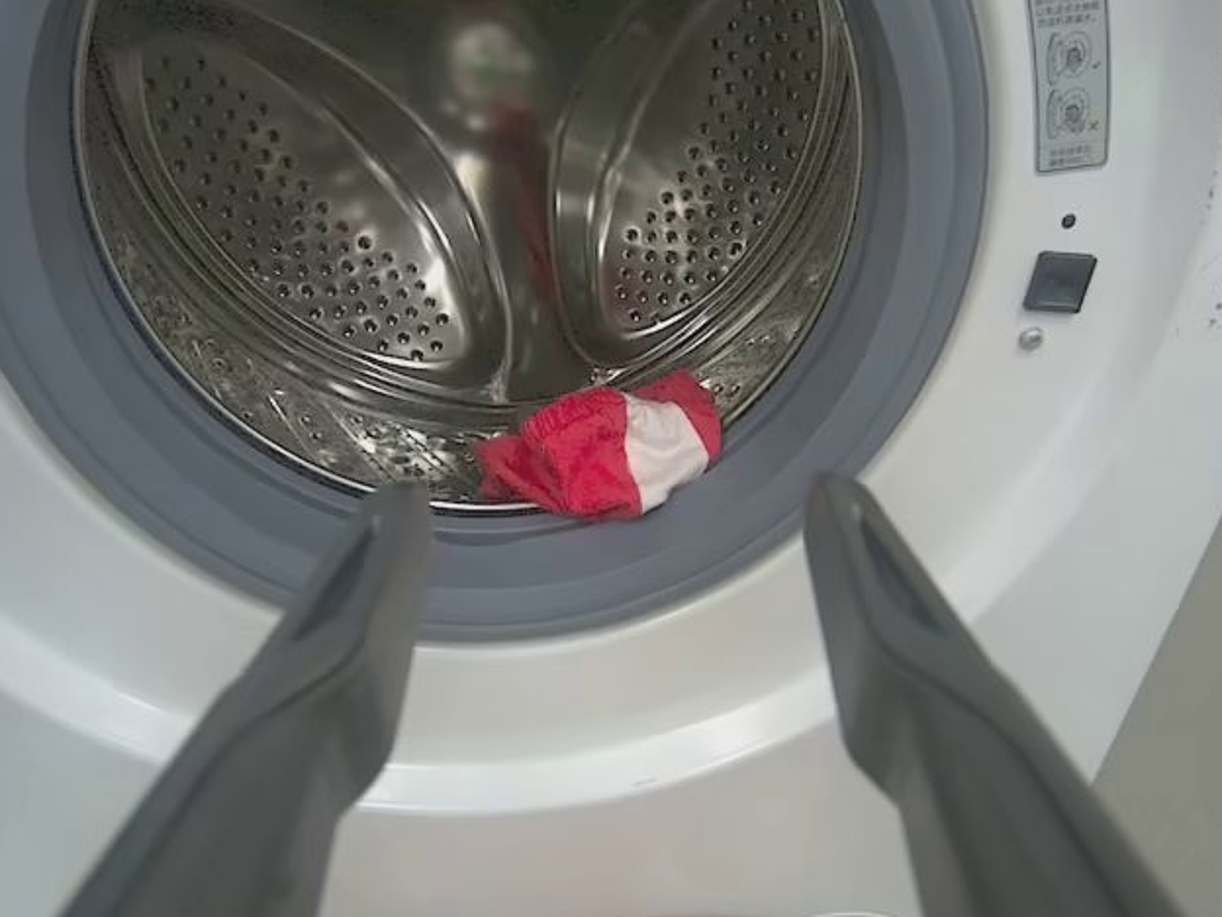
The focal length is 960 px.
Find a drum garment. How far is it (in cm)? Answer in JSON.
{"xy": [600, 447], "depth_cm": 43.1}
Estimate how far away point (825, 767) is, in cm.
42.7
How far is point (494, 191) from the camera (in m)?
0.666
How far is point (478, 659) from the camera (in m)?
0.400
